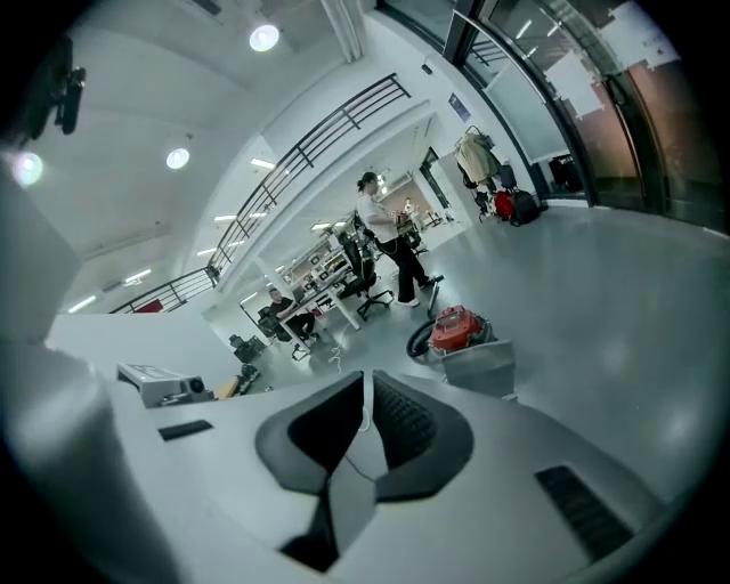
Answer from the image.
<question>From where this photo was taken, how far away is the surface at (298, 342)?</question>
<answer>2.788 metres.</answer>
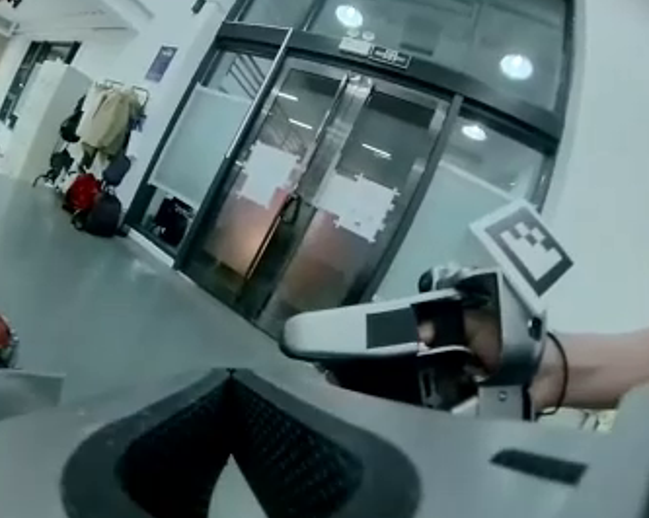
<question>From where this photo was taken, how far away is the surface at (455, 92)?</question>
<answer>2.265 metres.</answer>
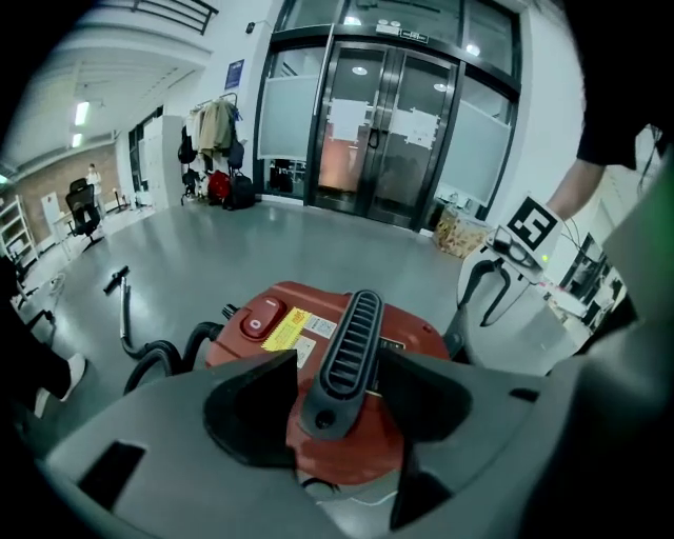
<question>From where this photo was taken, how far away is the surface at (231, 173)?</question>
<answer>1.675 metres.</answer>
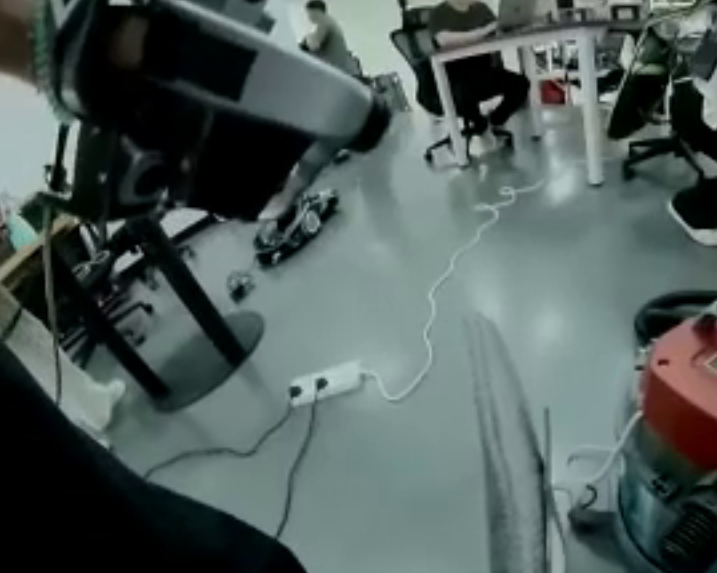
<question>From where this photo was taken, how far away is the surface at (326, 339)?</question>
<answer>1.511 metres.</answer>
